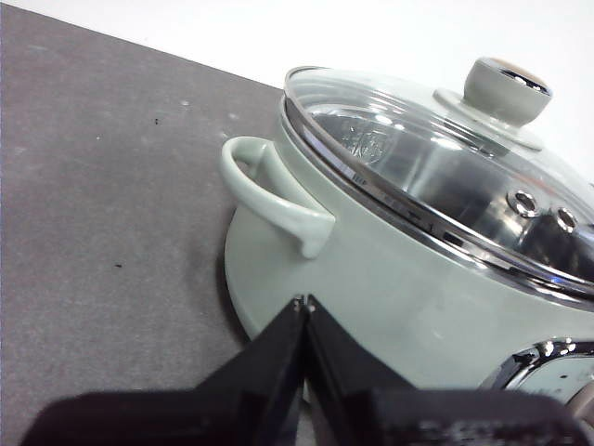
Range to the steamer seen at x=372, y=268?
0.178 m
Distance of the point at x=445, y=16 from the lens?
0.745 m
The point at x=329, y=293 closer than 0.3 m to the lens? Return a boolean.
true
How much distance separates the camera from the point at x=528, y=32?
0.785 m
distance camera the point at x=574, y=14
0.776 m
